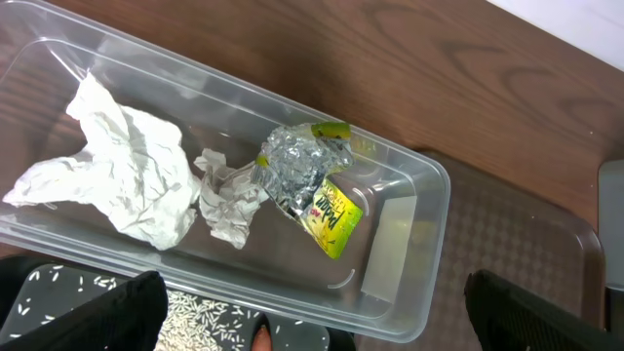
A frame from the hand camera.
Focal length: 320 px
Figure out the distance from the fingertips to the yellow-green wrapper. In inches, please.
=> around 8 inches
